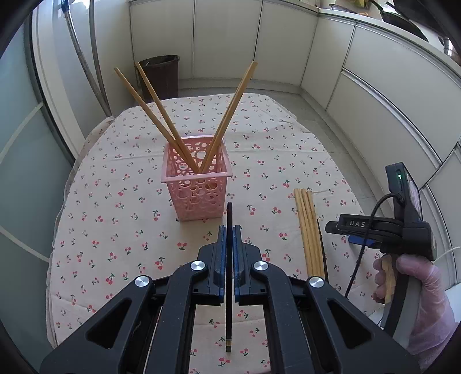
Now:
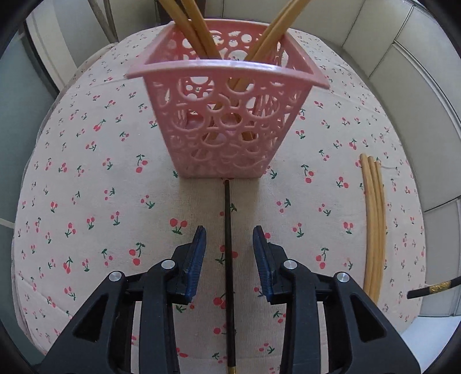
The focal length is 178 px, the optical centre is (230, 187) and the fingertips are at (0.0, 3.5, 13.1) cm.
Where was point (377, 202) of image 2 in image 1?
[308, 218]
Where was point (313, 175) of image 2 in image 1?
[255, 210]
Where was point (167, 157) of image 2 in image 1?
[172, 211]
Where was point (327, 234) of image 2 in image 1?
[268, 241]
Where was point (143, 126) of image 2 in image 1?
[153, 193]
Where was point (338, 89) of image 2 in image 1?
[278, 144]
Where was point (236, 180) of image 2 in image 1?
[209, 219]
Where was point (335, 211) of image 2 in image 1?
[272, 227]
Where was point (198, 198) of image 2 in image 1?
[191, 231]
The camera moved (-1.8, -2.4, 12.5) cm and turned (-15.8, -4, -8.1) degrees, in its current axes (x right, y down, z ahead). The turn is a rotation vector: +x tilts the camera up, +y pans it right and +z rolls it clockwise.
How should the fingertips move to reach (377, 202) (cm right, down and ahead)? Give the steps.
Match in image 1: (308, 218)
Lens distortion: too large to triangulate
Estimated depth ≈ 14.8 cm
Right of the camera ≈ 16.4 cm
Down from the camera ≈ 1.7 cm
From the fingertips = (right, down, depth) − fingertips = (16.4, 1.7, 14.8) − (0.0, 3.5, 13.1) = (16.4, -1.8, 1.7) cm
Between the fingers? no
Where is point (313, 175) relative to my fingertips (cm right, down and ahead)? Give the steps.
Match in image 1: (255, 210)
Lens distortion: too large to triangulate
Estimated depth ≈ 15.4 cm
Right of the camera ≈ 7.8 cm
Down from the camera ≈ -1.1 cm
From the fingertips = (right, down, depth) − fingertips = (7.8, -1.1, 15.4) − (0.0, 3.5, 13.1) = (7.8, -4.6, 2.3) cm
Between the fingers? no
